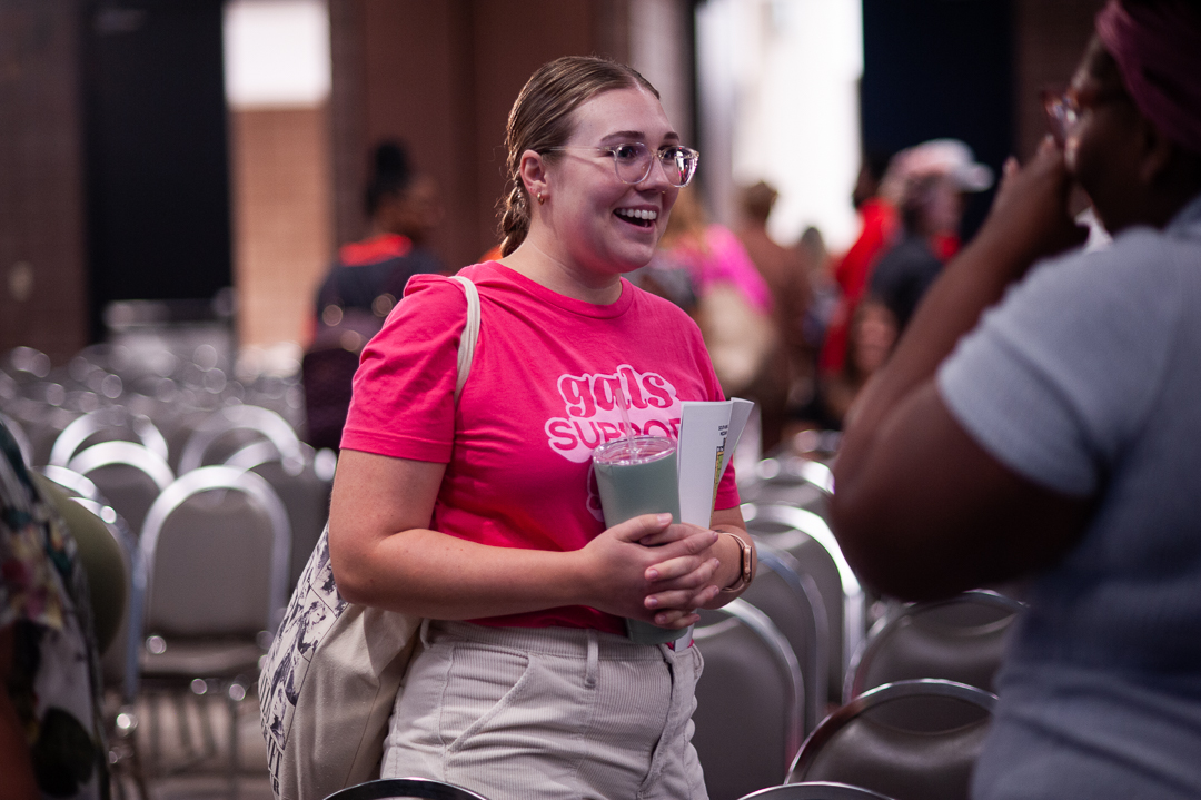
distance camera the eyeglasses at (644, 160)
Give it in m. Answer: 1.99
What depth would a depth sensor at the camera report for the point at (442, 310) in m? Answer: 1.92
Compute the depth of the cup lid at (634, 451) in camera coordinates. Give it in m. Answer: 1.87
